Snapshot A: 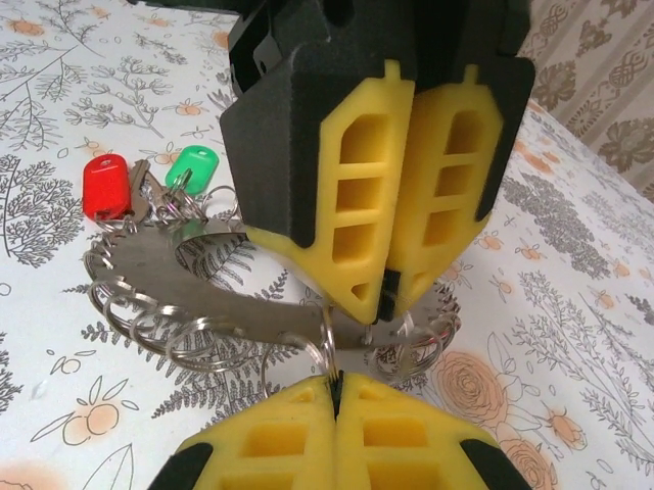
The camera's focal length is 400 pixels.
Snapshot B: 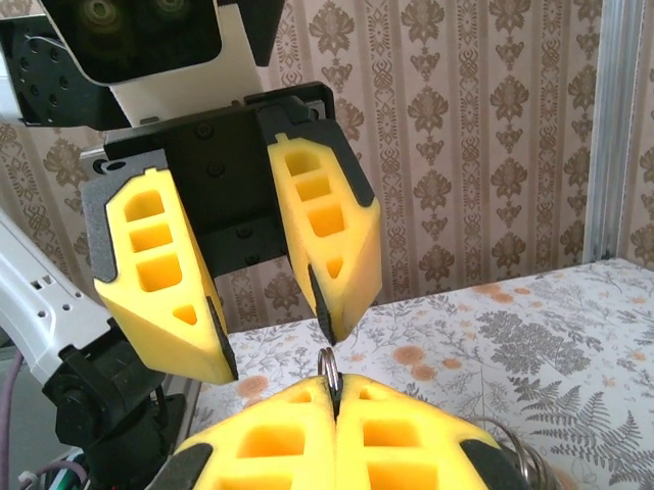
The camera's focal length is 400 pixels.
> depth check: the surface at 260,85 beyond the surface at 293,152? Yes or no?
Yes.
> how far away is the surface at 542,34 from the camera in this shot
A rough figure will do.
25 inches.
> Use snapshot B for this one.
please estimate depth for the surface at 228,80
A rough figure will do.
6 inches.
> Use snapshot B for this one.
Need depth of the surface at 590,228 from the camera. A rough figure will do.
29 inches.
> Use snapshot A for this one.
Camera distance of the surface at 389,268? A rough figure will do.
4 inches.
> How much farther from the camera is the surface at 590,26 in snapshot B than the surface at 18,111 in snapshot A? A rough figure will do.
16 inches.
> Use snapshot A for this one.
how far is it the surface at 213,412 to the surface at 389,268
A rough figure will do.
4 inches.
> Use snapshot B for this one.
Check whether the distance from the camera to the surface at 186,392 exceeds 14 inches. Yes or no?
Yes.
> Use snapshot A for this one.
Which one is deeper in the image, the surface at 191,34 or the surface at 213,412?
The surface at 191,34.
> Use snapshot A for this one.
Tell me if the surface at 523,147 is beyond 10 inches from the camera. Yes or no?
Yes.
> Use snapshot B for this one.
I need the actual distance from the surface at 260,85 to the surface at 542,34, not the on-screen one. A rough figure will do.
26 inches.
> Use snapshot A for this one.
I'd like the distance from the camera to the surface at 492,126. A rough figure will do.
4 inches.
